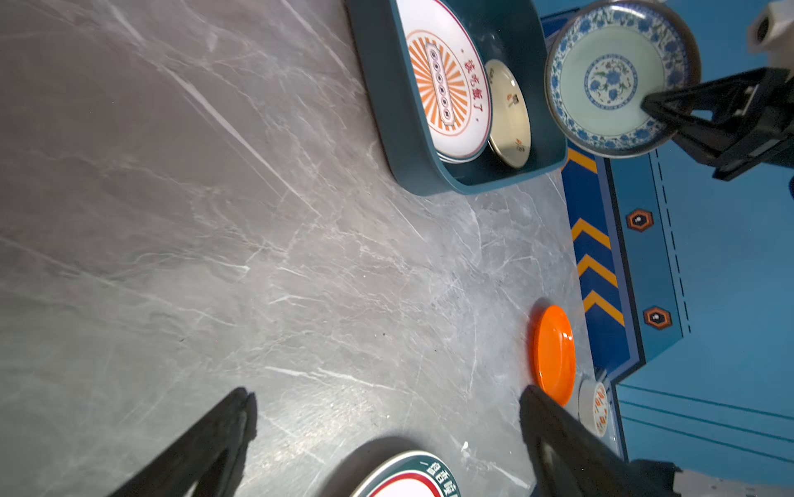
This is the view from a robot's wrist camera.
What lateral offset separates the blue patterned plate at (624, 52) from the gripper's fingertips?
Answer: 25.5 centimeters to the right
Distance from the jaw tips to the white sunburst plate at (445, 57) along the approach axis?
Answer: approximately 32.7 centimeters
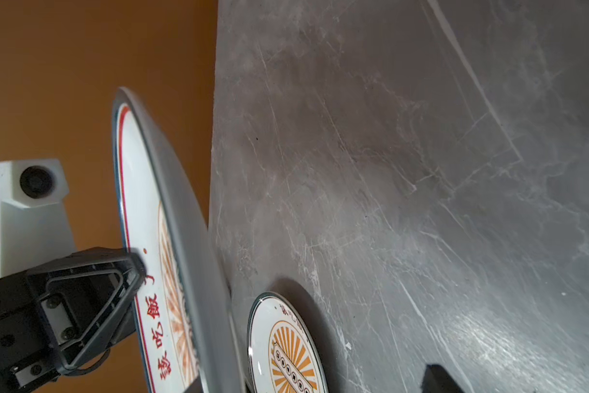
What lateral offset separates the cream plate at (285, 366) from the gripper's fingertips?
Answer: 3.9 centimeters to the left
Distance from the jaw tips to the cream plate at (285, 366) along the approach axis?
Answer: approximately 19.3 centimeters
